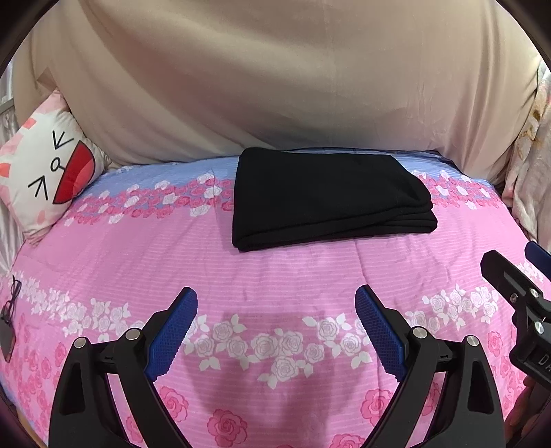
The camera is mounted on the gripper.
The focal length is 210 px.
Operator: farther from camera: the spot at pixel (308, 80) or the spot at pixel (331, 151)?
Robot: the spot at pixel (331, 151)
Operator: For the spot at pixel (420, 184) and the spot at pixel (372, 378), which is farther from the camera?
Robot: the spot at pixel (420, 184)
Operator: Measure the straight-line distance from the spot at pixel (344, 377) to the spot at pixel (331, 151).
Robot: 0.441 m
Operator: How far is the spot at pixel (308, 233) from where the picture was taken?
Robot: 0.263 m
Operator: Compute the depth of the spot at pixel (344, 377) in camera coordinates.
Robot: 0.154 m
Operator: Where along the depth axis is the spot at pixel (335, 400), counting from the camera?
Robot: 0.138 m
